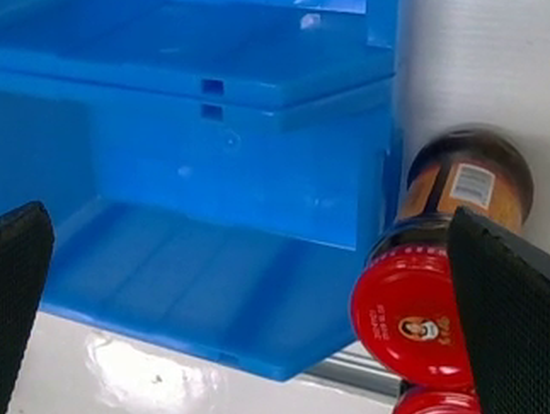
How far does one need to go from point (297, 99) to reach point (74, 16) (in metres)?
0.161

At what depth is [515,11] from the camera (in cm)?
32.5

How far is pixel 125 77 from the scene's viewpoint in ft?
0.978

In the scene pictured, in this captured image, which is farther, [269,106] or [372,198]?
[372,198]

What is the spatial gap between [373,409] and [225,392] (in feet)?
0.403

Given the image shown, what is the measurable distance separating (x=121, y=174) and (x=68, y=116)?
59mm

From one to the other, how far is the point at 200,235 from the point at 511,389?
1.152 feet

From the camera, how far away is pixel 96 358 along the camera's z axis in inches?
23.23

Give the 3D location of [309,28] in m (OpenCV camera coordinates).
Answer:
(0.018, -0.092, 0.336)

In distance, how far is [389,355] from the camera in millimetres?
285

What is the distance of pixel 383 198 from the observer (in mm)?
350

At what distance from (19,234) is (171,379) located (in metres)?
0.452

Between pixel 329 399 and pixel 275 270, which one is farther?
pixel 329 399

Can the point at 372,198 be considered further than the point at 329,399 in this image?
No

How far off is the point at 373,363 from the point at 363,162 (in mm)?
195

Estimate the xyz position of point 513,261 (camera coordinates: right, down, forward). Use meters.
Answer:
(0.039, 0.009, 0.109)

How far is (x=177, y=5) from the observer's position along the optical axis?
1.242 feet

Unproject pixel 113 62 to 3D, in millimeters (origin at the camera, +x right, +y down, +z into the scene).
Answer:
(-73, -66, 298)

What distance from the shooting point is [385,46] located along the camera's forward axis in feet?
0.995

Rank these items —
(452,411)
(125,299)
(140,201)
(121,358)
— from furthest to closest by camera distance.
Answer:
(121,358)
(140,201)
(125,299)
(452,411)

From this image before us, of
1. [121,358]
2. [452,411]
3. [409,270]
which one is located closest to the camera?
[409,270]

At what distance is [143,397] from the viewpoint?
0.590 m

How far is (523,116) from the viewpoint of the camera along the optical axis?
0.350m
